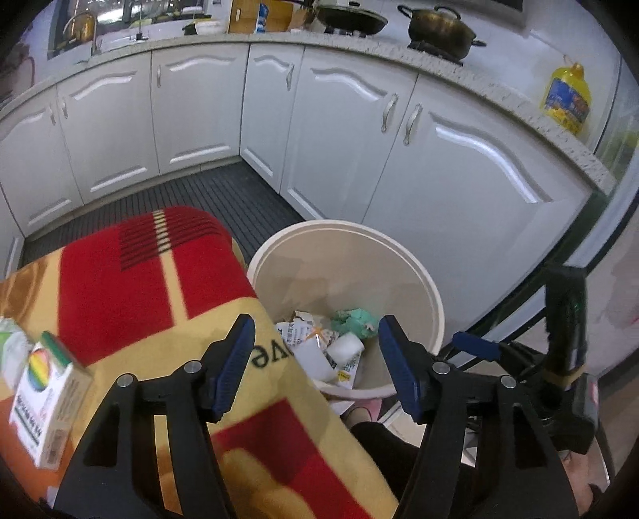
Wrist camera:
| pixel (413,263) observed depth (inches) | 14 |
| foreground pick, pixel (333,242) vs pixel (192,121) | pixel (333,242) |
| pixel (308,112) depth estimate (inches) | 28 |
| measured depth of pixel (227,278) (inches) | 8 |
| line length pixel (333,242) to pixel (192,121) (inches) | 41 |
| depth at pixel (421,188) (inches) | 21 |
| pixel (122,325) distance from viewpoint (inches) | 6 |
